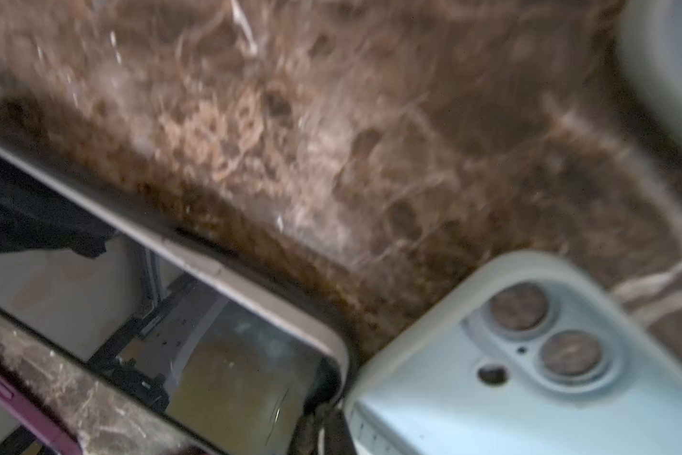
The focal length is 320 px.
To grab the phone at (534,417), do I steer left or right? I'd say right.
